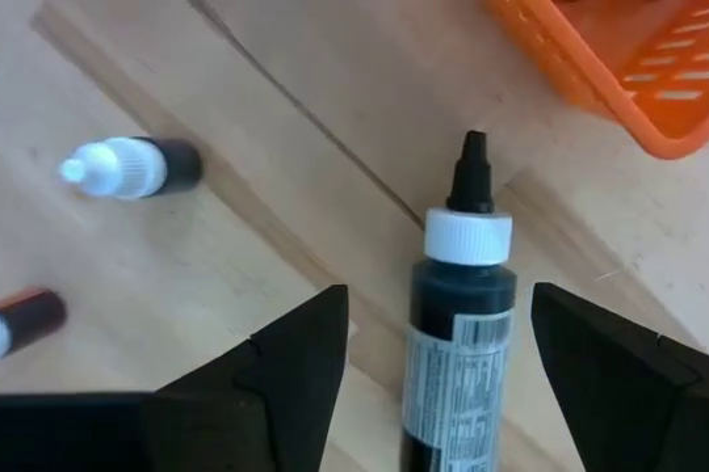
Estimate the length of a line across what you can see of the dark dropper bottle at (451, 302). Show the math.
True size ≈ 3.1 cm
Edges: (412, 299), (513, 307)
Size in pixels = sqrt((513 - 412)^2 + (307 - 299)^2) = 101 px
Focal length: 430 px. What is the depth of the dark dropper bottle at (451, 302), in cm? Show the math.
Distance from the camera = focal length * true size / size in pixels = 430 * 3.1 / 101 = 13.2 cm
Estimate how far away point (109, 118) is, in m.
0.15
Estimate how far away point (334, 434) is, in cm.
17.4
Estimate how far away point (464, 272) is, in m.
0.13
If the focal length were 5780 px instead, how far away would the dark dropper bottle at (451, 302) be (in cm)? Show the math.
Distance from the camera = focal length * true size / size in pixels = 5780 * 3.1 / 101 = 177.4 cm
